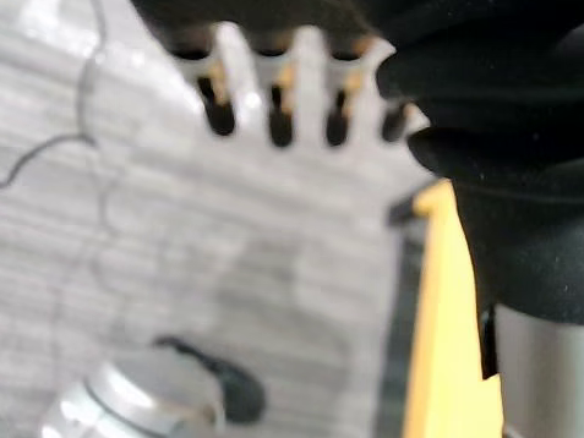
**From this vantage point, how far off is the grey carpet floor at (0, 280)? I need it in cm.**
48.2 centimeters

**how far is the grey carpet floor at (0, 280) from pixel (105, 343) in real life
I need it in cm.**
15.6 centimeters

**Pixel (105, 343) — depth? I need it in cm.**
49.8 centimeters

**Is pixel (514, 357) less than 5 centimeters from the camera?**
No

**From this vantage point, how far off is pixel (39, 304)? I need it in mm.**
489 millimeters

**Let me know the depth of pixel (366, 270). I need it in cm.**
64.3 centimeters

